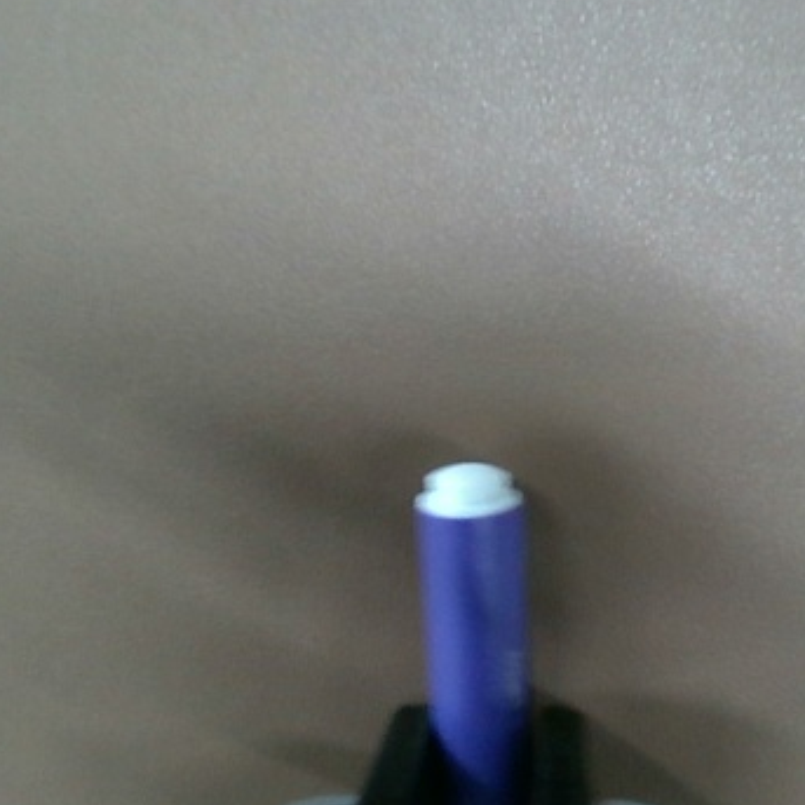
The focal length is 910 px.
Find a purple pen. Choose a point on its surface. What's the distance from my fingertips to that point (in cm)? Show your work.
Where the fingertips would meet: pixel (482, 767), depth: about 16.4 cm
Purple pen: pixel (472, 529), depth: about 13.5 cm
Ahead = object depth - fingertip depth = 13.5 - 16.4 = -2.9 cm
Right of the fingertips: about 0.0 cm
Down from the fingertips: about -4.7 cm
Distance = sqrt(ahead^2 + right^2 + down^2) = sqrt((-2.9)^2 + 0.0^2 + (-4.7)^2) = 5.5 cm
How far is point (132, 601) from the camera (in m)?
0.154
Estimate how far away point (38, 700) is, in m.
0.158
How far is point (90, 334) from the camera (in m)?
0.146
